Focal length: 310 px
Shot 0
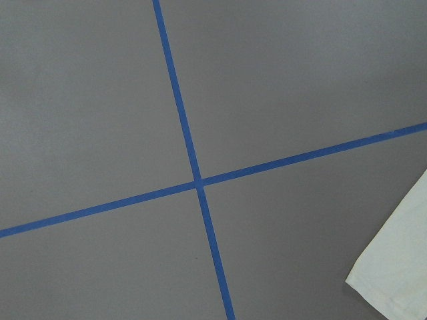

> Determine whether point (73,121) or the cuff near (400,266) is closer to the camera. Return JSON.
{"value": "cuff near (400,266)"}
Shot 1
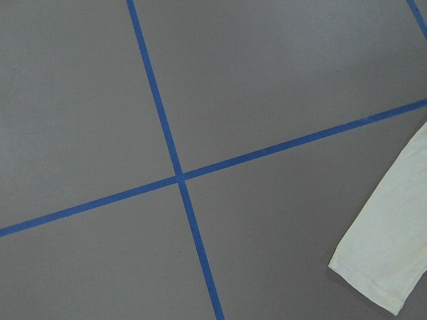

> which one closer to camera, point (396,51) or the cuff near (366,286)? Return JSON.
{"value": "cuff near (366,286)"}
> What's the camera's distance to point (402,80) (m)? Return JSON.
{"value_m": 0.433}
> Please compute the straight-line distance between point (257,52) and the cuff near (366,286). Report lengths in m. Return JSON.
{"value_m": 0.342}
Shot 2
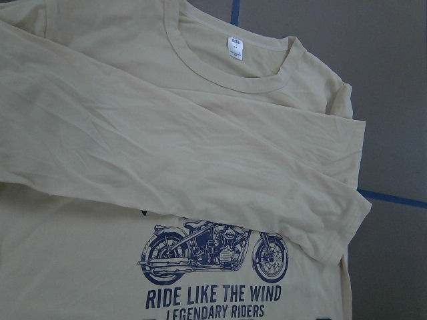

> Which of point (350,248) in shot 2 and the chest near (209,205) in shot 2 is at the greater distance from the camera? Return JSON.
{"value": "point (350,248) in shot 2"}
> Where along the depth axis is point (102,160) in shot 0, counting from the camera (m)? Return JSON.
{"value_m": 0.430}
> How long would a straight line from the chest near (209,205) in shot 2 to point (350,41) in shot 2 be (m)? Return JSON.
{"value_m": 0.341}
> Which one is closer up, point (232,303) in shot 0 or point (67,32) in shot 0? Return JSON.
{"value": "point (232,303) in shot 0"}
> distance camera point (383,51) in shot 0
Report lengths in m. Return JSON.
{"value_m": 0.432}
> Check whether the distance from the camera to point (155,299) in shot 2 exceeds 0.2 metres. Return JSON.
{"value": true}
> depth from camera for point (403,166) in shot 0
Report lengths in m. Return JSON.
{"value_m": 0.403}
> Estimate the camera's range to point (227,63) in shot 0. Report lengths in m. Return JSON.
{"value_m": 0.443}
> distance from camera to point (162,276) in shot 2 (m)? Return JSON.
{"value_m": 0.299}
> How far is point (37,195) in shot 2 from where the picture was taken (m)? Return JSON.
{"value_m": 0.260}
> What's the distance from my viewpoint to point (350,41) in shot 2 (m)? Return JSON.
{"value_m": 0.468}
